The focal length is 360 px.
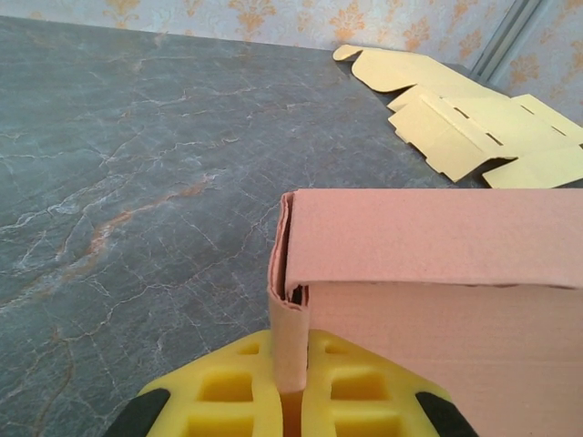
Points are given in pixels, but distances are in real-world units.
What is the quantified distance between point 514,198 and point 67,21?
0.41 m

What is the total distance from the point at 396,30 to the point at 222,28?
10.93 inches

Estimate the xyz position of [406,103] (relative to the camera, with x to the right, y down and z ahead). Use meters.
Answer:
(0.131, -0.127, 0.392)

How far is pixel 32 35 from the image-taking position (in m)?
0.30

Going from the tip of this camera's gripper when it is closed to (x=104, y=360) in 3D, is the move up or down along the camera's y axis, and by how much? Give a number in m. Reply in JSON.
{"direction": "down", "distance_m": 0.019}

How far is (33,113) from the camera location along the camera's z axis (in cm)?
22.8

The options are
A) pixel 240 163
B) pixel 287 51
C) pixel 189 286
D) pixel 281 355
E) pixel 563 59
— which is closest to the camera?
pixel 281 355

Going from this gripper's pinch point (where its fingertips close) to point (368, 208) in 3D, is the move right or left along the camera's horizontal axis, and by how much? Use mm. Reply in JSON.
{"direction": "right", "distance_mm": 17}

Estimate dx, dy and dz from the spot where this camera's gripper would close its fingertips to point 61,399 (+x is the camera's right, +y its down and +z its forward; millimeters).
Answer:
(-79, 28, 30)

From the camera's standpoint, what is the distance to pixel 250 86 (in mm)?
343

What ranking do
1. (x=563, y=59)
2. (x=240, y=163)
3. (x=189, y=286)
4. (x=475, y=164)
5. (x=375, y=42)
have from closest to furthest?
(x=189, y=286)
(x=240, y=163)
(x=475, y=164)
(x=375, y=42)
(x=563, y=59)

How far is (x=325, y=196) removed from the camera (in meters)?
0.08

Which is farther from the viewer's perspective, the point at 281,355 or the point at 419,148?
the point at 419,148

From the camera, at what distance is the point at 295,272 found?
63 mm

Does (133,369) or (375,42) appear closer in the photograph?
(133,369)

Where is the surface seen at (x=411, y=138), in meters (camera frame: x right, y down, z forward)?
(0.120, -0.078, 0.345)

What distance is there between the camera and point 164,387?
64 millimetres

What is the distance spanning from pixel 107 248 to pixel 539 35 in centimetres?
75.0

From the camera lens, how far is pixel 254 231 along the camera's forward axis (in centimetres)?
20.7

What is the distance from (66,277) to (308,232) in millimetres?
132

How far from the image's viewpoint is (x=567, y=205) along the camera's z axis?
3.17 inches

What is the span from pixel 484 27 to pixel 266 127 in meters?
0.55

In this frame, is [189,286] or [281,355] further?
[189,286]

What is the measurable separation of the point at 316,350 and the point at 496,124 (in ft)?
1.28

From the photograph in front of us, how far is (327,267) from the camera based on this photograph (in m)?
0.07

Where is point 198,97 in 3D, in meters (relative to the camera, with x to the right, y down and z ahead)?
(-0.075, -0.102, 0.300)

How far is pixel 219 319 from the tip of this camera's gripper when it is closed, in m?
0.07
